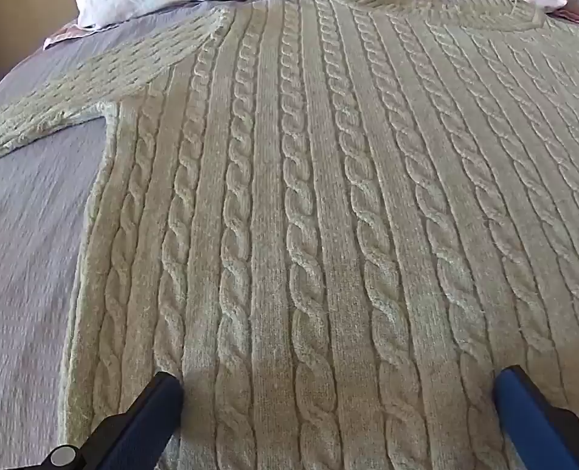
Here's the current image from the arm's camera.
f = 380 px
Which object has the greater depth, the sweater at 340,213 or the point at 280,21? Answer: The point at 280,21.
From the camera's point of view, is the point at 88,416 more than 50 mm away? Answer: yes
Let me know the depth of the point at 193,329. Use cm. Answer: It's 12.1 cm away.
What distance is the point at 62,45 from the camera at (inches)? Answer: That's 14.7 in.
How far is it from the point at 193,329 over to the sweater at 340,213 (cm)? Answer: Just about 6.9 cm.
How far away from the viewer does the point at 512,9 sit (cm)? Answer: Maybe 28.1 cm.
